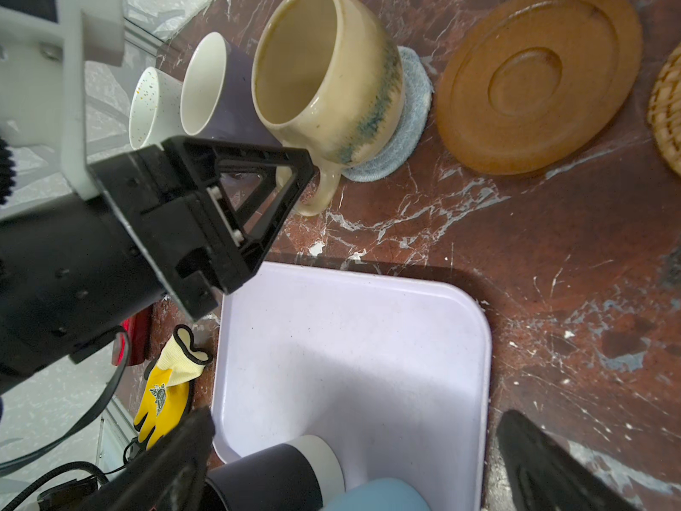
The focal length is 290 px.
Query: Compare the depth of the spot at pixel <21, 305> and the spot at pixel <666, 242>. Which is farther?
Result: spot at pixel <666, 242>
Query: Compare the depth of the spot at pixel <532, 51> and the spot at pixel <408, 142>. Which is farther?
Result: spot at pixel <408, 142>
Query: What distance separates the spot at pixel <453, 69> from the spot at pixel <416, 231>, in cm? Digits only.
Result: 11.2
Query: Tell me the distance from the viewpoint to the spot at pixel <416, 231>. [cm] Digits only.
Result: 22.4
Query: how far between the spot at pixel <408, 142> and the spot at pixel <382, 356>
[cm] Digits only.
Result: 16.1
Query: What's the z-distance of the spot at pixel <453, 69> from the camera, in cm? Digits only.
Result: 20.5
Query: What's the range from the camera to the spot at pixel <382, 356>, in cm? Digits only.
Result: 23.1
